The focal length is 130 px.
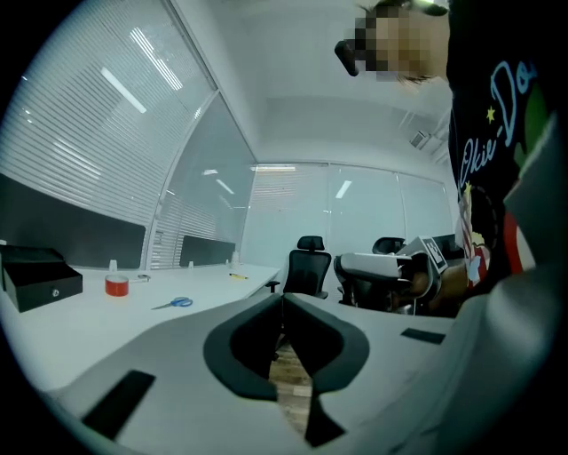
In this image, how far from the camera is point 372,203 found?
5.658ft

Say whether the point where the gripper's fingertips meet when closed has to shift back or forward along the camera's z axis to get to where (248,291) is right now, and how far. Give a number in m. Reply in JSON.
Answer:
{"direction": "forward", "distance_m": 0.554}

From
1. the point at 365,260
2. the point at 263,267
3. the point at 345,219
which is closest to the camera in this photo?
the point at 365,260

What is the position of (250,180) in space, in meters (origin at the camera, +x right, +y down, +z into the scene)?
(-0.485, -0.659, 1.966)

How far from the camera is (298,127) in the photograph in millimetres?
2127

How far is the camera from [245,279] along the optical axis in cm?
91.0

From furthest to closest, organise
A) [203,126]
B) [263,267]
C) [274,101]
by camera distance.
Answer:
[274,101]
[263,267]
[203,126]

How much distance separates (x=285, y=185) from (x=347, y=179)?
0.945 m

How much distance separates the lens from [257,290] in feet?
2.575

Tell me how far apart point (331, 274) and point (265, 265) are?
33.33 inches

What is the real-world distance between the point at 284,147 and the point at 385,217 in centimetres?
192.0

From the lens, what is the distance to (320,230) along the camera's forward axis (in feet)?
5.717

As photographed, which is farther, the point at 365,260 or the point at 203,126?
the point at 203,126

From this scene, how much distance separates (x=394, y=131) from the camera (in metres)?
1.894

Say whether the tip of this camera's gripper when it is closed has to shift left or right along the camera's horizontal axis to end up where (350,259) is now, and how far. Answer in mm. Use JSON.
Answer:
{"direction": "right", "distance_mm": 76}

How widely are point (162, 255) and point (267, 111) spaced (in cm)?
303.2

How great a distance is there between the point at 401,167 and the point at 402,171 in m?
0.075

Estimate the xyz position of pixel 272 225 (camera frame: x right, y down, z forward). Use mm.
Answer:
(-145, 20, 1844)

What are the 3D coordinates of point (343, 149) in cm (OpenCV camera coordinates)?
(100.2, -122.7, 194.1)

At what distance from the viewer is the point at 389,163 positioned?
1800 millimetres

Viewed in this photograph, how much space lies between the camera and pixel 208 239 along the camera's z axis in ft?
3.626

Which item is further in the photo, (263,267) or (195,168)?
(263,267)

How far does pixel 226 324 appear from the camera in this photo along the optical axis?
0.052m

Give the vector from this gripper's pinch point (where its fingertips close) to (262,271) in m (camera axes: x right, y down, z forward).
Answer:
(-0.216, 0.438, 1.214)

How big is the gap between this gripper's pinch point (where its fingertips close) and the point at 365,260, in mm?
99

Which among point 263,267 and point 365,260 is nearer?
point 365,260

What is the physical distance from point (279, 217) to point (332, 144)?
153.3 cm
